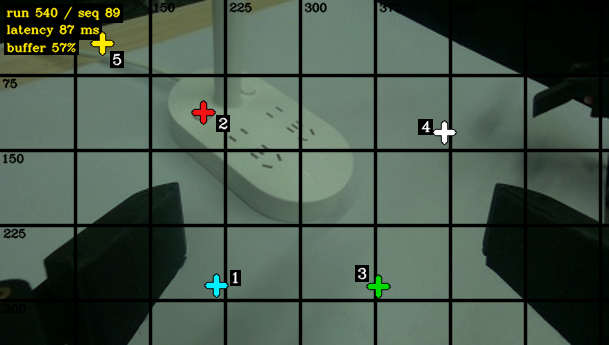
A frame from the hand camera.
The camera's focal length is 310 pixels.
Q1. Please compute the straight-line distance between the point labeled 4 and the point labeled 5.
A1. 0.424 m.

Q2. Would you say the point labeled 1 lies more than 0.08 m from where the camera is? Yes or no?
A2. Yes.

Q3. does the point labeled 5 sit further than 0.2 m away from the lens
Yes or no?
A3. Yes.

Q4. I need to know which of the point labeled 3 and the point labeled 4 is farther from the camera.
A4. The point labeled 4.

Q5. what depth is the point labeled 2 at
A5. 0.258 m.

